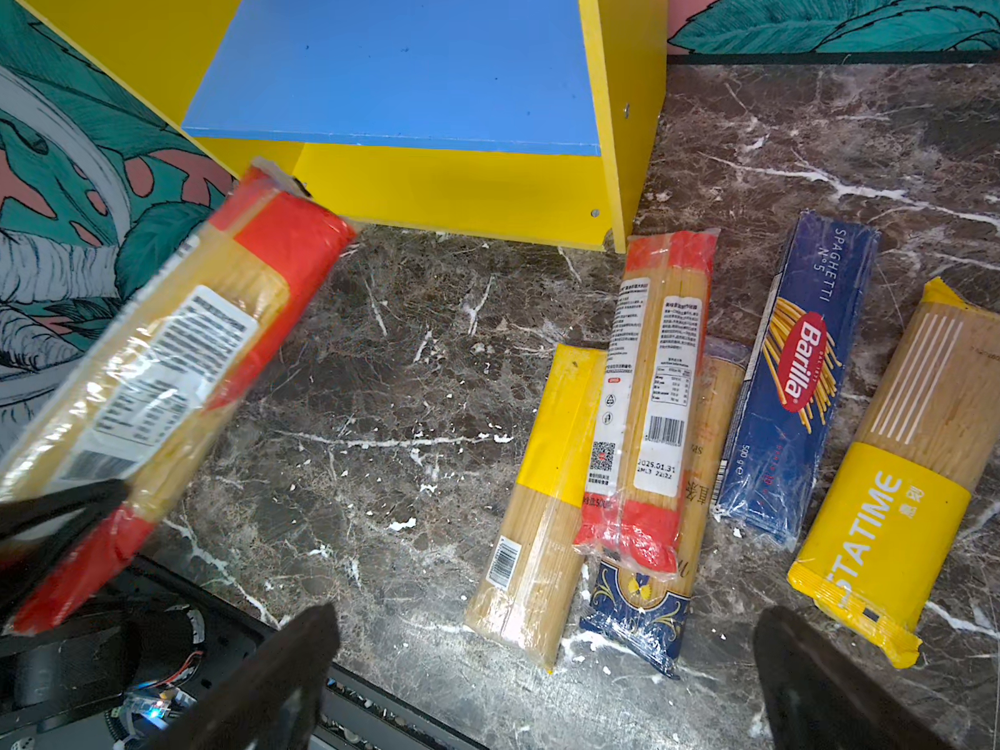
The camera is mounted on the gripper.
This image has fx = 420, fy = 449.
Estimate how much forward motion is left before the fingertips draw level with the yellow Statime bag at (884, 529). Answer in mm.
172 mm

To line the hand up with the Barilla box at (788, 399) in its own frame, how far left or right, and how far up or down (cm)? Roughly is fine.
right 20 cm; down 7 cm

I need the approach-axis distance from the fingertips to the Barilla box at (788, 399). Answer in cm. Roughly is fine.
24 cm

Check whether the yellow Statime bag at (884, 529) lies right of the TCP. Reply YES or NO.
YES

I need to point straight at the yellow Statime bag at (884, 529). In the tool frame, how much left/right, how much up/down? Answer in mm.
right 257 mm; down 142 mm

